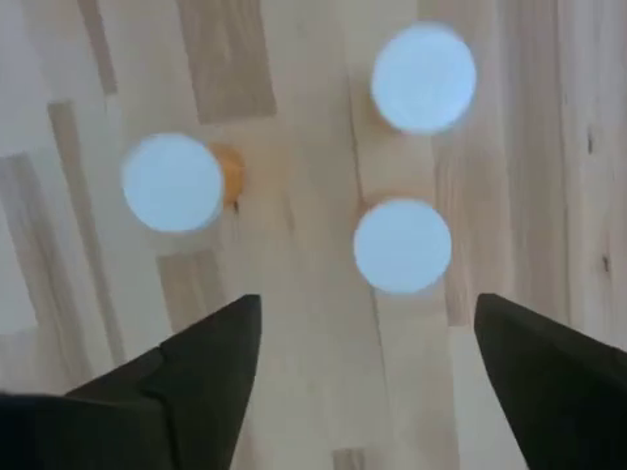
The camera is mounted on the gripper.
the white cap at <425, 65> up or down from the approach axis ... up
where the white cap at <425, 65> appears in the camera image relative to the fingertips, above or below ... above
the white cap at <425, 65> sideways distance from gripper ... right: 3 centimetres
